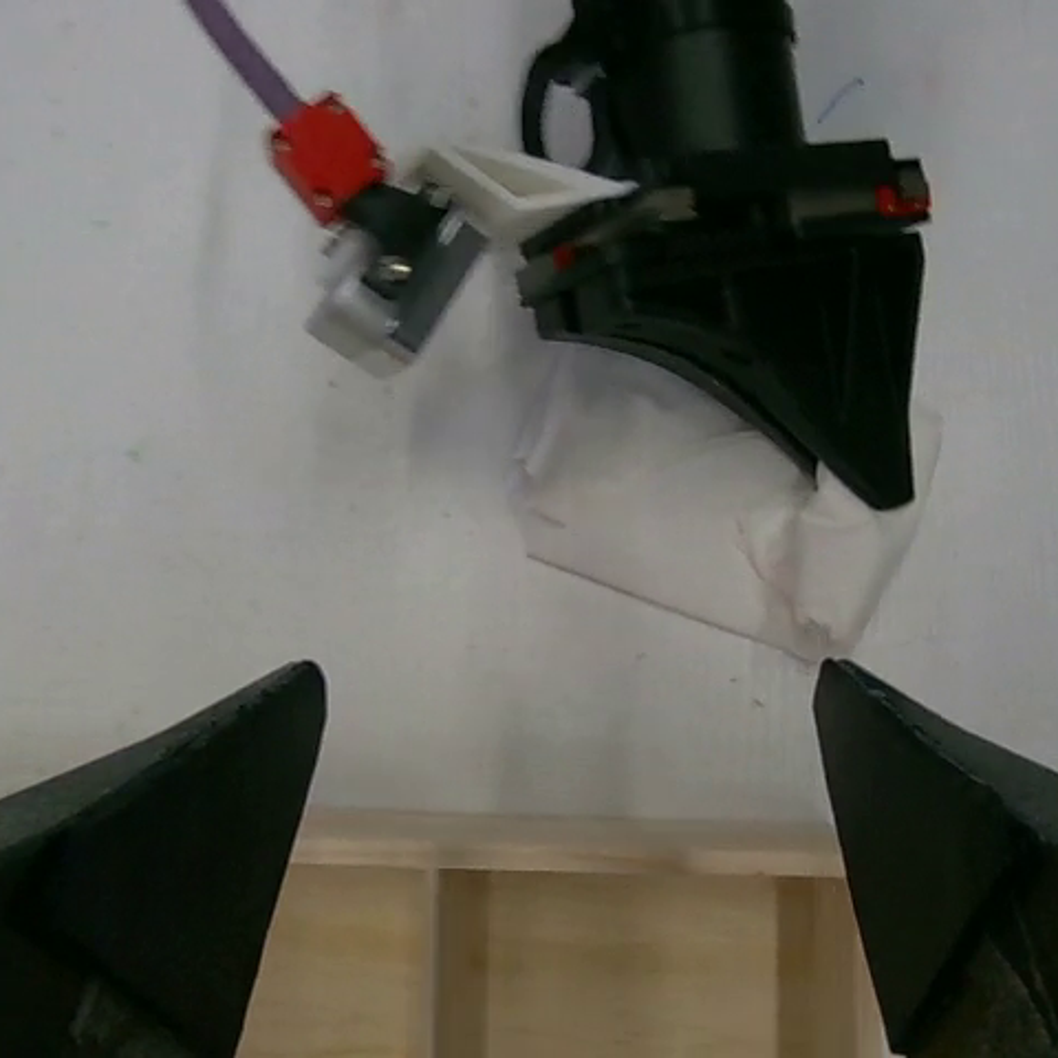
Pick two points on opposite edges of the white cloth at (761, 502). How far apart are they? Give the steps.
True size: about 13.2 cm
Edges: (523, 429), (907, 547)
Size in pixels = sqrt((907 - 523)^2 + (547 - 429)^2) = 402 px
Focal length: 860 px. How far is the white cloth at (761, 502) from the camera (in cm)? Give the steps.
Depth = focal length * true size / size in pixels = 860 * 13.2 / 402 = 28.2 cm
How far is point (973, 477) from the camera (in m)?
0.285
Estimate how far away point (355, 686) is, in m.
0.273
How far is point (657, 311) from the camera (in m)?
0.213
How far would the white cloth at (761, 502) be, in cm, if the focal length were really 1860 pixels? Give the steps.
Depth = focal length * true size / size in pixels = 1860 * 13.2 / 402 = 61.1 cm
